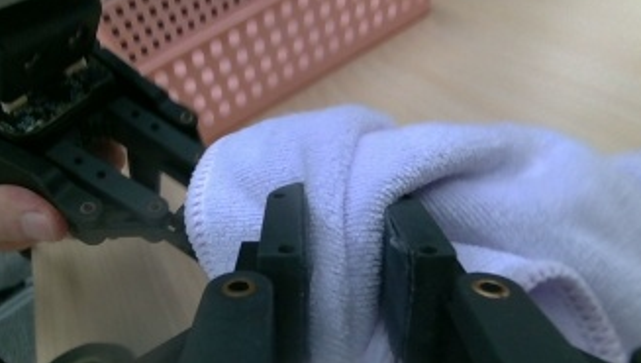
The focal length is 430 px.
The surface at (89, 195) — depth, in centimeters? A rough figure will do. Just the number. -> 15
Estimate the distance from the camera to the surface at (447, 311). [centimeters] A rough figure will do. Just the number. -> 7
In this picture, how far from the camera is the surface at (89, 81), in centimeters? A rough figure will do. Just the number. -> 16
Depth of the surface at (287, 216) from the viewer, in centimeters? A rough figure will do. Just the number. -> 9
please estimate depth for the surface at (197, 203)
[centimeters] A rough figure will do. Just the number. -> 10
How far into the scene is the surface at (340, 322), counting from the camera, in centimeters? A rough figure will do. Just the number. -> 9
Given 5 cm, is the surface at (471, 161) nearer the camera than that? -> no
